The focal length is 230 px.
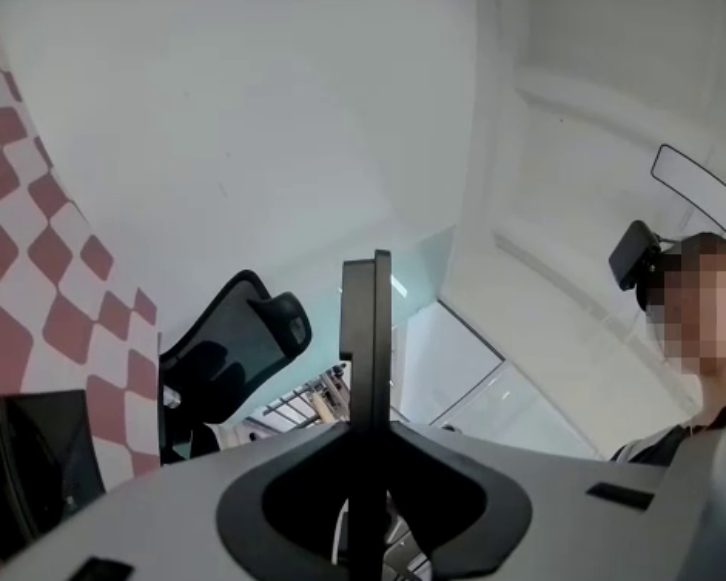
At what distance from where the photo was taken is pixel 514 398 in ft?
5.182

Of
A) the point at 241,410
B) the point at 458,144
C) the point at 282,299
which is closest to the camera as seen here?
the point at 282,299

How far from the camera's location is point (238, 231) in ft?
3.273

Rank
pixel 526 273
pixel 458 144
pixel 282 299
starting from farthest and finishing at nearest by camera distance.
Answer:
pixel 526 273
pixel 458 144
pixel 282 299

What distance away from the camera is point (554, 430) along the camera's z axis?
1.350m

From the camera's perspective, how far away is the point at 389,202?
134.1 cm

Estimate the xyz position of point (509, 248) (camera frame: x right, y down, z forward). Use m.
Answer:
(1.715, -0.512, 2.475)

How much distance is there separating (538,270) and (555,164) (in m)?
1.136

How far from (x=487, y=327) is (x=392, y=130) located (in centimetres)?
182.7

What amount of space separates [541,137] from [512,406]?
2.325 meters

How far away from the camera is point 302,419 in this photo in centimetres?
265.8

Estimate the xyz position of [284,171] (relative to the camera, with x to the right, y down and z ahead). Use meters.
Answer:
(-0.344, -0.526, 0.954)

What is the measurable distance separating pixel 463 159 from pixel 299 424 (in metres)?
3.198

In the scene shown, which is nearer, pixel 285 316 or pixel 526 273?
pixel 285 316

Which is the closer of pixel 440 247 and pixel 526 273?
pixel 440 247

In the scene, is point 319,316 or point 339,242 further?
point 319,316

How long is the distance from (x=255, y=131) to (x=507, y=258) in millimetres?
2721

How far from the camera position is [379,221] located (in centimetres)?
138.7

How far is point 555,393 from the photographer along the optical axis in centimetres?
151.9

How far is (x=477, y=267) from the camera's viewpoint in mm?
2472

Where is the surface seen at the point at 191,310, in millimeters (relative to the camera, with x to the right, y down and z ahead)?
(-894, 92, 1064)

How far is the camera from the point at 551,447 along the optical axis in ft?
4.204

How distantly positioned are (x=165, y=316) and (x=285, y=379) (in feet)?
3.491
